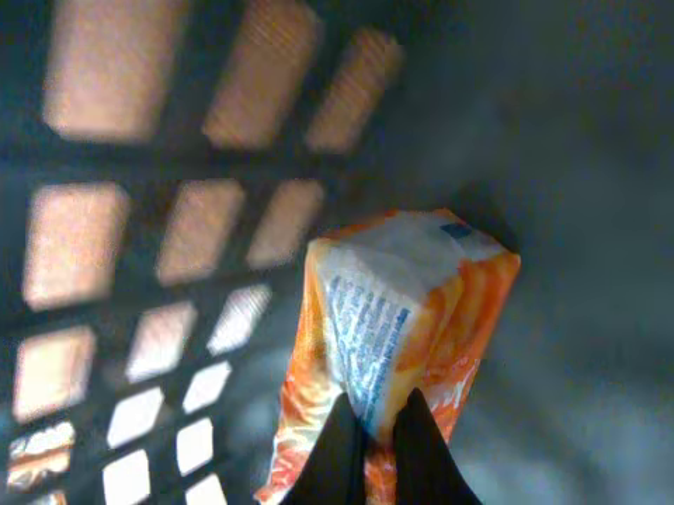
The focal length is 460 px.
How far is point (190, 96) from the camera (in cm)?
7.0
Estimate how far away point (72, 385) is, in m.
0.100
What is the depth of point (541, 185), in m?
0.095
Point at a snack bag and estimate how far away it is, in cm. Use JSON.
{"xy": [407, 274], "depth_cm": 7.7}
